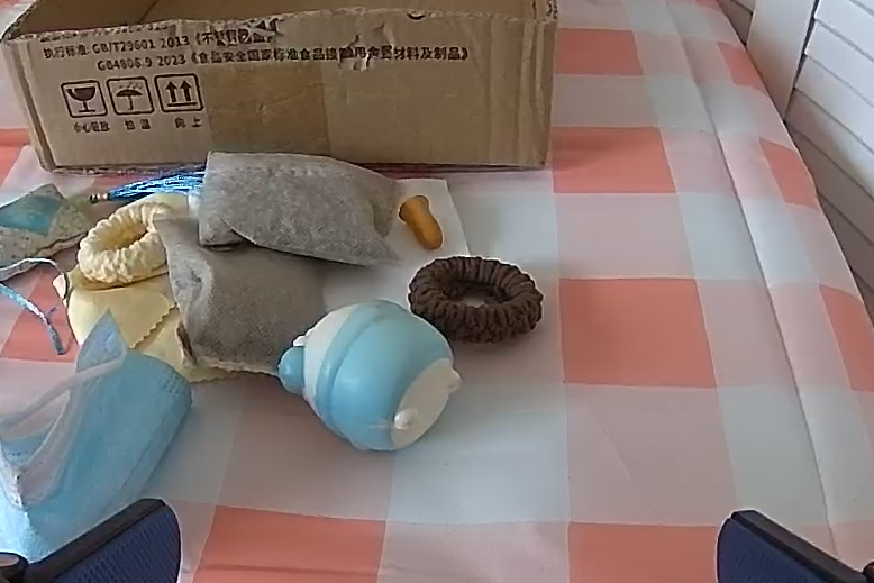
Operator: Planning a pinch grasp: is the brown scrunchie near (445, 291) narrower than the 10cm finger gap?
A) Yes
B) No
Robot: A
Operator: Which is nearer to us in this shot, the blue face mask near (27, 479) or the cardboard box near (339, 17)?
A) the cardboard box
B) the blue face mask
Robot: B
